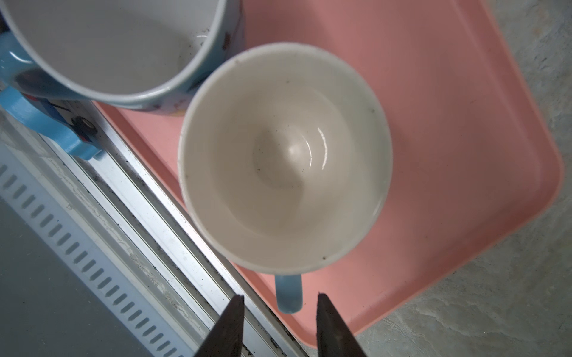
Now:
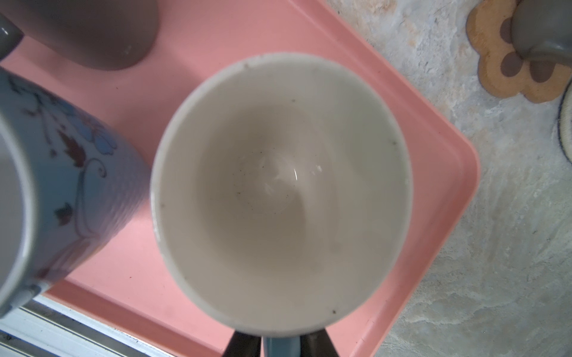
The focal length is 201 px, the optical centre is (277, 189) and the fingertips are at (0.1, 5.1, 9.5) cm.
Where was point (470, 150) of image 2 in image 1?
[558, 167]
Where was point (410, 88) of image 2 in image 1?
[518, 79]
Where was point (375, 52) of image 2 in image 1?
[494, 27]
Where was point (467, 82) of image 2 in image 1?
out of view
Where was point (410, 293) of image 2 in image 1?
[428, 286]
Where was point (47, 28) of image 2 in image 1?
out of view
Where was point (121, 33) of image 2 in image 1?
out of view
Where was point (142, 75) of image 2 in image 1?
out of view
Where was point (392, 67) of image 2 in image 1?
[507, 50]
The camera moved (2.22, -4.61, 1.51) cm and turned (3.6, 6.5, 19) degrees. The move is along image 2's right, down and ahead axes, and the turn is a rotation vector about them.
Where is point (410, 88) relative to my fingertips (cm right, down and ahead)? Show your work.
Same point in image 1: (518, 79)
Lens distortion: small
Corrected for the turn = (518, 79) rotated by (-3.6, -6.5, -19) degrees = (423, 47)
Disparity in y = 47 - 88 = -41 px
Pixels from centre = 47 - 189 = -142 px
Depth = (focal length * move down - pixels from centre * move ahead) / disparity = (201 * (-4.61) - (-142) * 1.51) / (-41) = (-926.61 - (-214.42)) / (-41) = -712.19 / (-41) = 17.4 cm
Right of the camera: about 11.6 cm
Down from the camera: about -8.2 cm
Offset = (right, down, depth) - fingertips = (11.6, -8.2, 17.4) - (0.1, 5.1, 9.5) = (11.5, -13.3, 7.9) cm
Would closing now pinch that exact spot? no
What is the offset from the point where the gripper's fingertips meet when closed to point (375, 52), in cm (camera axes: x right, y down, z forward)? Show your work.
Same point in image 1: (494, 27)
Lens distortion: small
Corrected for the turn = (494, 27) rotated by (-3.6, -6.5, -19) degrees = (390, 11)
Disparity in y = 11 - 52 = -41 px
Pixels from centre = 11 - 189 = -178 px
Depth = (focal length * move down - pixels from centre * move ahead) / disparity = (201 * (-4.61) - (-178) * 1.51) / (-41) = (-926.61 - (-268.78)) / (-41) = -657.83 / (-41) = 16.0 cm
Right of the camera: about 7.9 cm
Down from the camera: about -10.2 cm
Offset = (right, down, depth) - fingertips = (7.9, -10.2, 16.0) - (0.1, 5.1, 9.5) = (7.8, -15.3, 6.5) cm
Would closing now pinch that exact spot? no
